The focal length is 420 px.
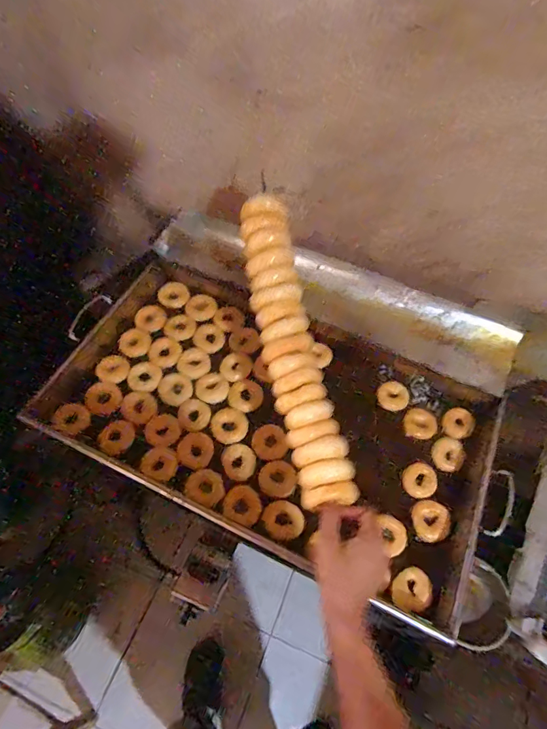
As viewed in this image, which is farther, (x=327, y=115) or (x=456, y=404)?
(x=456, y=404)

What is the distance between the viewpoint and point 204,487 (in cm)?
82.8

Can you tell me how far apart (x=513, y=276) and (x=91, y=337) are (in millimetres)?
879

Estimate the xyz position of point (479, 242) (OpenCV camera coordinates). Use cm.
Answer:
(41.3, -24.5, 84.8)

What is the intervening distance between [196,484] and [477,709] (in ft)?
2.044

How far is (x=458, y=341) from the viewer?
915 millimetres

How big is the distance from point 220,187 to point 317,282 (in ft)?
1.018

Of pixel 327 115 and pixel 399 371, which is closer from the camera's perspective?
pixel 327 115

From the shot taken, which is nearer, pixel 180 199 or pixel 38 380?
pixel 38 380

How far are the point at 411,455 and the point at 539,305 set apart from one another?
393 millimetres

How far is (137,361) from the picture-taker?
939 mm

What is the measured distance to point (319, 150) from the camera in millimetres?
838

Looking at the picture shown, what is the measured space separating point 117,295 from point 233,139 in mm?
427

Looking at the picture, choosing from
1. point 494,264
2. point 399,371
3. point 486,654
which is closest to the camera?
point 486,654

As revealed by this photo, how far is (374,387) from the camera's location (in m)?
0.949

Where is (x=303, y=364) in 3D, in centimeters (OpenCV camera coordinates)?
(4.2, 0.0, 58.9)

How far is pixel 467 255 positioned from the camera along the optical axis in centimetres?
87.0

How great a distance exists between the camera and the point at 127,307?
957mm

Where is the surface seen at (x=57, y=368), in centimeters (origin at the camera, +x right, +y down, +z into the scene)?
(-43.6, 0.7, 85.4)

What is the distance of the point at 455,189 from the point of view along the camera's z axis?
0.811 metres

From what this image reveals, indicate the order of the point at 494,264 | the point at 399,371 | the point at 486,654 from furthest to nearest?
the point at 399,371 → the point at 494,264 → the point at 486,654

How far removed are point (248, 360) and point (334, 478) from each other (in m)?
0.462

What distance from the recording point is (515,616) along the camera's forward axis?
716 mm
